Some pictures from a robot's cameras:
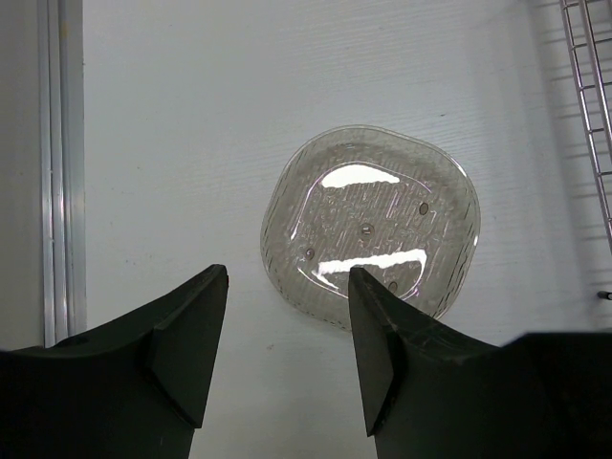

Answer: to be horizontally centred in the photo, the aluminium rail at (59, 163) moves right.
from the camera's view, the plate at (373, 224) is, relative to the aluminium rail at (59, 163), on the right.
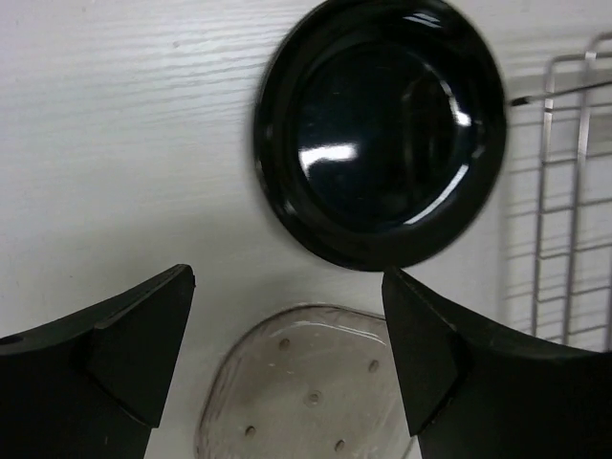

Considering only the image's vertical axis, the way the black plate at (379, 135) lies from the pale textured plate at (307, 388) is up.
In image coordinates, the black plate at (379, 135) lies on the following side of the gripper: right.
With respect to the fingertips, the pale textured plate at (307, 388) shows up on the right side of the frame.
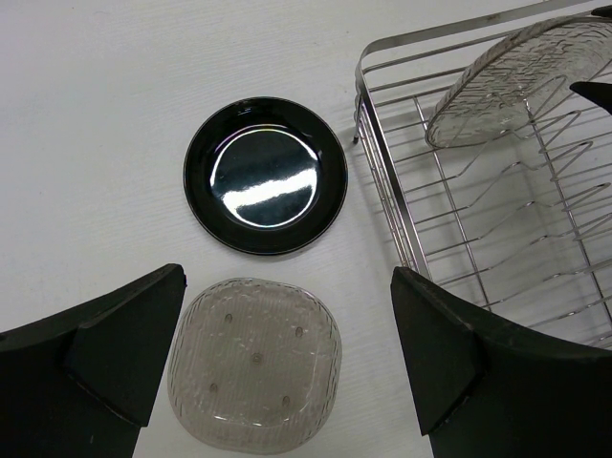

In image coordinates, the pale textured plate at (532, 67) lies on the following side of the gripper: right.
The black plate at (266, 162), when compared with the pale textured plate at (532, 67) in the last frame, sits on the left.
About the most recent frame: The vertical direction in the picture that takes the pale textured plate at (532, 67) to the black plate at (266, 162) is down.
